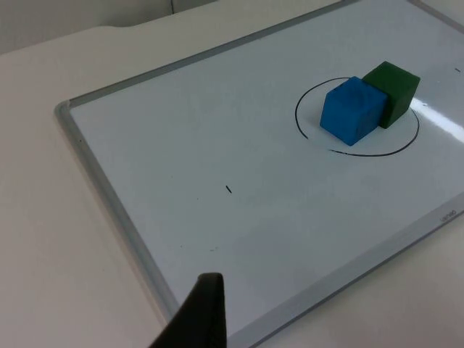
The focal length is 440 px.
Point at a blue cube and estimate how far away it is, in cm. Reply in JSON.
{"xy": [353, 105], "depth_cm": 49.0}
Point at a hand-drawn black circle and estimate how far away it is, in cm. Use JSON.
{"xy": [336, 151], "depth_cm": 51.8}
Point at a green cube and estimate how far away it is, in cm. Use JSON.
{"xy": [399, 83], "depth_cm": 51.3}
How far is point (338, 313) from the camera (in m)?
0.395
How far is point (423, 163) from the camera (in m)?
0.506
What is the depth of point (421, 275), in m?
0.418
